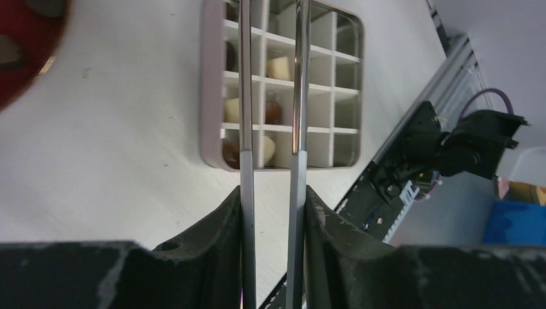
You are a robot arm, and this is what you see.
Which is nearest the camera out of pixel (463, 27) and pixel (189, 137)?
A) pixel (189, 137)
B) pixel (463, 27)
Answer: A
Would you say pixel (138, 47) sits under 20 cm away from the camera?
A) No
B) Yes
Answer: A
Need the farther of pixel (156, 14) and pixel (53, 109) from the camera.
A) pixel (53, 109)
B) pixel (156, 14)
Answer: B
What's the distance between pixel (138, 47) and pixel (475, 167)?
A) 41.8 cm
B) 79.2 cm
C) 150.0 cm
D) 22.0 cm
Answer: A
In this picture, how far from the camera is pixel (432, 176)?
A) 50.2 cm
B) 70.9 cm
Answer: A
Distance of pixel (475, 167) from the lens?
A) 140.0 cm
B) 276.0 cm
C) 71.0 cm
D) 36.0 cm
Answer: D
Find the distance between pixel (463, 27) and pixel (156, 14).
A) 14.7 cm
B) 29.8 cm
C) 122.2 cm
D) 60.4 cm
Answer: D
